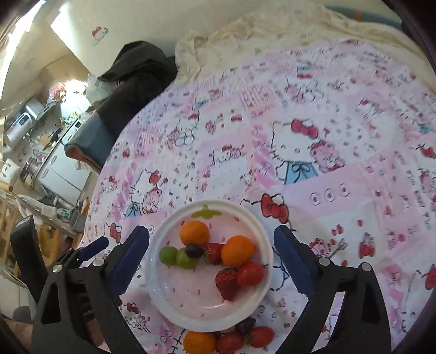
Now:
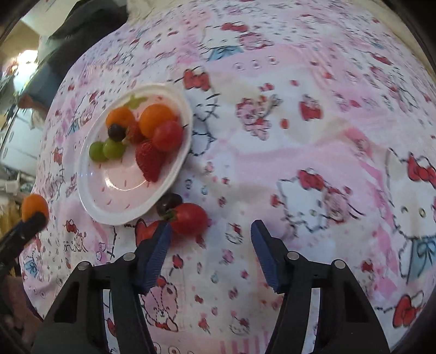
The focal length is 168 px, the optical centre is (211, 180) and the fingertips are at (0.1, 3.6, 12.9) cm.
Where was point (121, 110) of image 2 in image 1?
[197, 226]
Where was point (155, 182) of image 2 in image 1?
[231, 302]
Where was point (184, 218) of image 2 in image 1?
[258, 339]
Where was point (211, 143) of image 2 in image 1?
[285, 280]
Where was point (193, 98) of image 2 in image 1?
[271, 228]
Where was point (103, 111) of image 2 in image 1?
[172, 211]
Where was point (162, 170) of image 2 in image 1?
[238, 293]
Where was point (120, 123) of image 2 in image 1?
[197, 243]
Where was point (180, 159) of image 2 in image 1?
[260, 294]
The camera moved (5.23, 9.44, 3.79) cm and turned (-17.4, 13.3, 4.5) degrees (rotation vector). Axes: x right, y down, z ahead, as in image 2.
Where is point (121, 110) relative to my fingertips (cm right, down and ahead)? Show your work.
Match in image 1: (197, 226)
Lens distortion: too large to triangulate
Estimated depth ≈ 19.3 cm
Right of the camera ≈ -12.4 cm
Down from the camera ≈ -9.8 cm
Offset = (right, down, depth) − fingertips = (-12.4, -9.8, 19.3) − (0.1, 3.6, 12.9) = (-12.5, -13.4, 6.4) cm
Is that point where the fingertips would close? no
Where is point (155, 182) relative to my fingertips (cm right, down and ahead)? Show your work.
Match in image 1: (231, 302)
Lens distortion: too large to triangulate
Estimated depth ≈ 18.1 cm
Right of the camera ≈ -6.3 cm
Down from the camera ≈ 0.2 cm
Offset = (right, down, depth) − fingertips = (-6.3, 0.2, 18.1) − (0.1, 3.6, 12.9) = (-6.4, -3.4, 5.2) cm
Is that point where the fingertips would close? no
